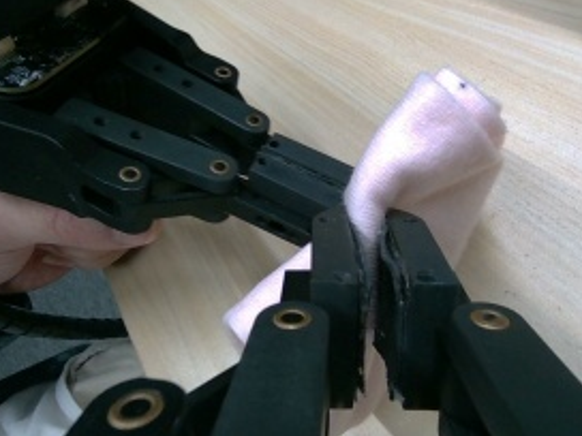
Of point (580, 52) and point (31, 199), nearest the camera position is point (31, 199).
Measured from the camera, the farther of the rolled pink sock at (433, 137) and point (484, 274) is point (484, 274).
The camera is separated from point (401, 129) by 3.5 inches.
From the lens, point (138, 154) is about 4.9 inches away.
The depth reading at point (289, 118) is 8.8 inches.
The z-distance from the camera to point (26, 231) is 5.7 inches.
